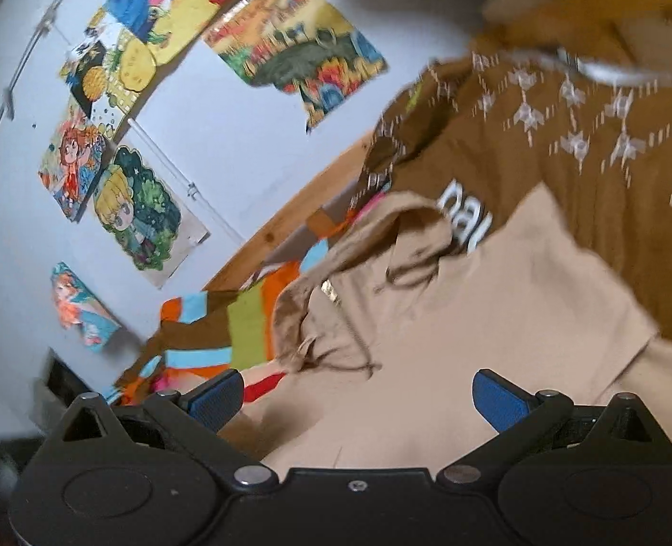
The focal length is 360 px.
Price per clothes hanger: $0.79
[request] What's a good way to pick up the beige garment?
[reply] Pinch a raised fold and lift gently.
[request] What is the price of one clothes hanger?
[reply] $0.79
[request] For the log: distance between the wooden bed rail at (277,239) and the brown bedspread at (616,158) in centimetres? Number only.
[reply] 67.2
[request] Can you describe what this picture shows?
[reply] A black gripper with blue pads faces a beige hooded garment lying among colorful and brown patterned fabrics, with cartoon-style pictures on the wall behind.
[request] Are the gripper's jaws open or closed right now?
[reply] They are open.
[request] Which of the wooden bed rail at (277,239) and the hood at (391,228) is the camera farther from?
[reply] wooden bed rail
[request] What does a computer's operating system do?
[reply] It manages the computer's hardware and lets other programs run on it.
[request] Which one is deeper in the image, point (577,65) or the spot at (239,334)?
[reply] spot at (239,334)
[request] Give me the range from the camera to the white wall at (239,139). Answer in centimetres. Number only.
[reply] 77.1
